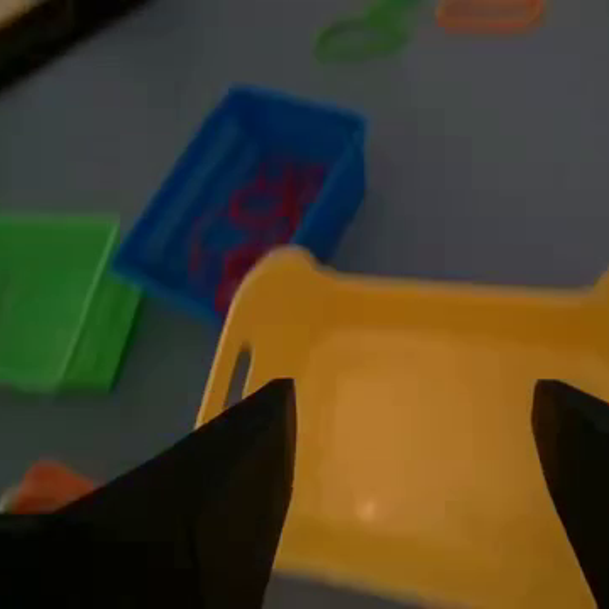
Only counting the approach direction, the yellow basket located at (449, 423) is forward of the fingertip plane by 164 mm.
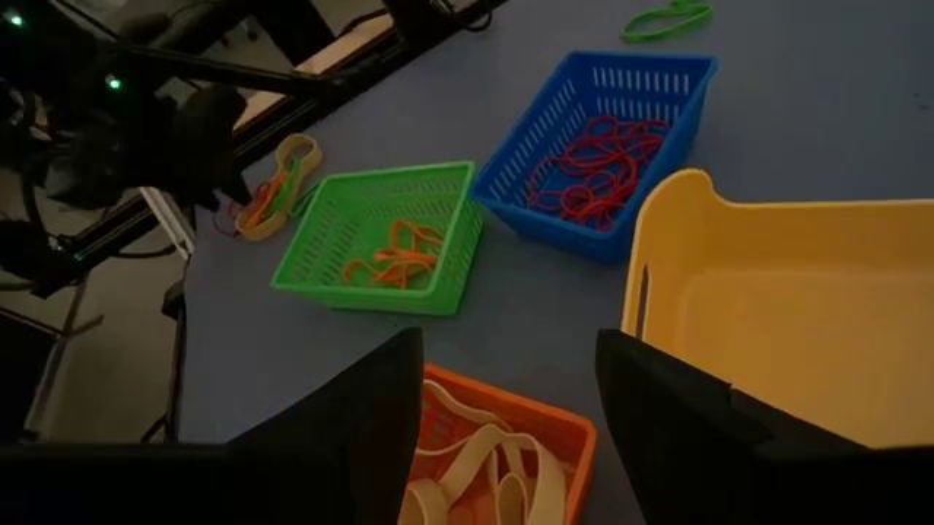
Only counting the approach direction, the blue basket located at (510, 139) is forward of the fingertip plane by 258 mm.
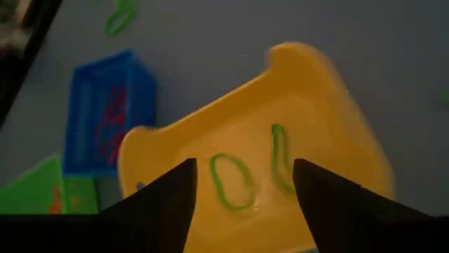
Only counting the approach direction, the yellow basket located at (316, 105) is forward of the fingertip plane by 124 mm.
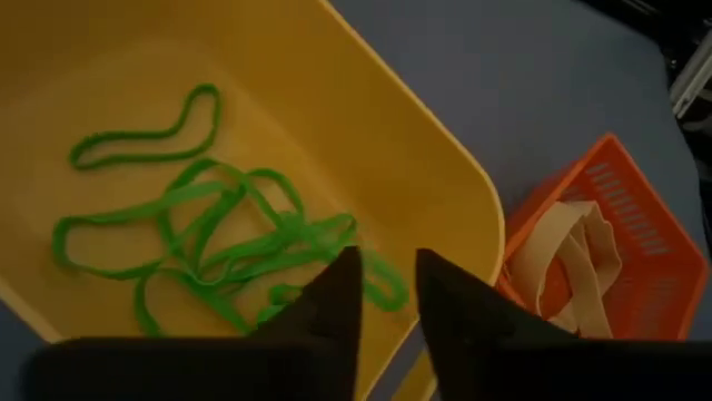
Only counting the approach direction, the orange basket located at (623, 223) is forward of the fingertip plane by 138 mm.
